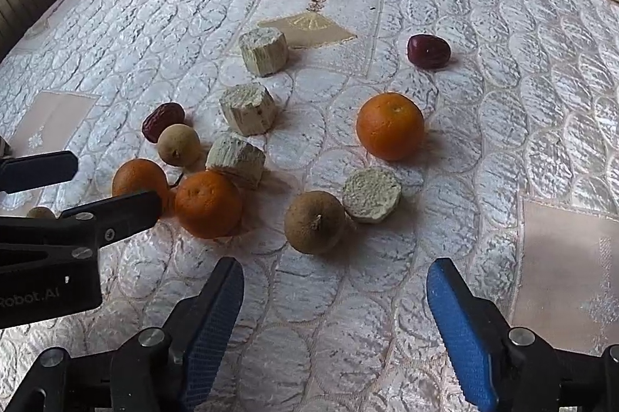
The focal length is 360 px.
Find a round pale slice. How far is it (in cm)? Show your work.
Location: (373, 189)
Opposite edges: (354, 219), (387, 170)
Span in pixels = √((387 − 354)² + (219 − 170)²) = 59 px
True span ≈ 2.7 cm
Depth = focal length × true span ÷ span in pixels = 360 × 2.7 ÷ 59 = 16.5 cm
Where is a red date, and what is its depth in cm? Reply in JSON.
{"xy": [429, 51], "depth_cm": 20.7}
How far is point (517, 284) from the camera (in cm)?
14.5
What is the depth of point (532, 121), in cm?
19.1
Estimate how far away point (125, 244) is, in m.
0.175
